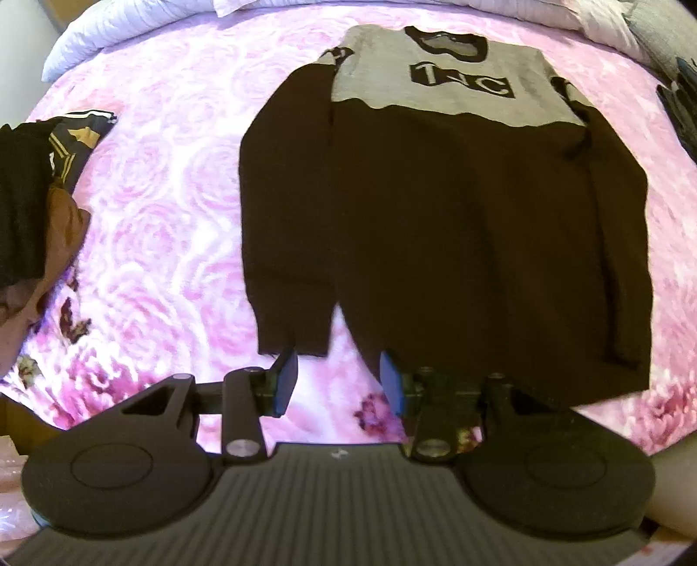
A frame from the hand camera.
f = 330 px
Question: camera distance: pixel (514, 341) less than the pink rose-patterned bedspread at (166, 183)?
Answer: Yes

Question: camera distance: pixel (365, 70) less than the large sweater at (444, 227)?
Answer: No

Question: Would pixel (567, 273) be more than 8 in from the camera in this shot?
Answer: Yes

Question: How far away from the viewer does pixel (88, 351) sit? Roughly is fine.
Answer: It's 27 cm away.

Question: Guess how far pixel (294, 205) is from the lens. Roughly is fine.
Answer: About 31 cm from the camera.

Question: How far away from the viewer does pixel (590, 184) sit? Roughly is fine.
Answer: I'd say 30 cm.

